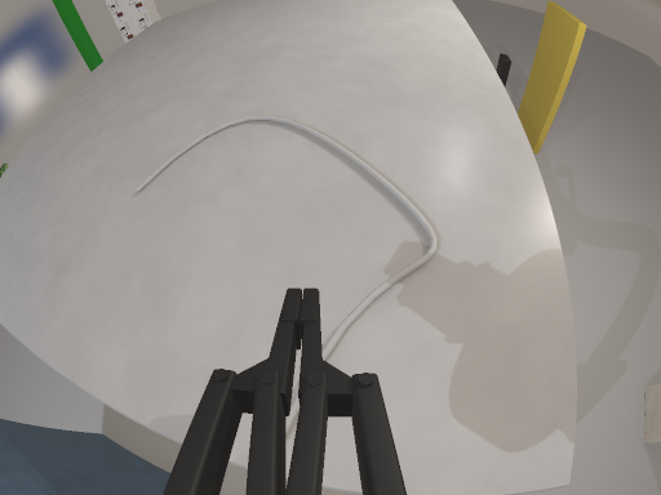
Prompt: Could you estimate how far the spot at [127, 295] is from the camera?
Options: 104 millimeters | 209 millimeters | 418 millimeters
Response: 209 millimeters

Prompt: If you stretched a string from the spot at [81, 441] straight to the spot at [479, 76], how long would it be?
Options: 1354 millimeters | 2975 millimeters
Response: 1354 millimeters

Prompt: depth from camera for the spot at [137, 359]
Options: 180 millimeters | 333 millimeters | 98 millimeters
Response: 180 millimeters

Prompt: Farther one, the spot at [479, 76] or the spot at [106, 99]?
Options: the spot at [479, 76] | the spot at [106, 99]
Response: the spot at [106, 99]

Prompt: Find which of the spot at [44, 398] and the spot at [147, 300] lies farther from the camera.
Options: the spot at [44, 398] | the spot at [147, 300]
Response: the spot at [44, 398]

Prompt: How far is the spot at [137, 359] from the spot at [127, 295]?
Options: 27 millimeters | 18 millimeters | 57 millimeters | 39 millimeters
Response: 57 millimeters

